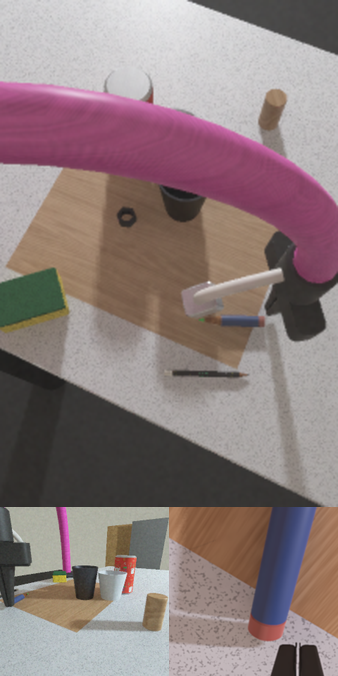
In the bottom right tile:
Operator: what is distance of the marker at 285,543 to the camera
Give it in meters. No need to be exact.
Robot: 0.12 m
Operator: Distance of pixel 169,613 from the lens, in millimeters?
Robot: 157 mm
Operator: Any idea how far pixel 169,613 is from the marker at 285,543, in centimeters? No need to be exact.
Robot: 7 cm
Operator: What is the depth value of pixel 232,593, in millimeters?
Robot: 148 mm
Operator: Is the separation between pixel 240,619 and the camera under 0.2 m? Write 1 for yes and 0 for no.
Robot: 1
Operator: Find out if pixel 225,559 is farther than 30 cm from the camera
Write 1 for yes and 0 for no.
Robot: 0
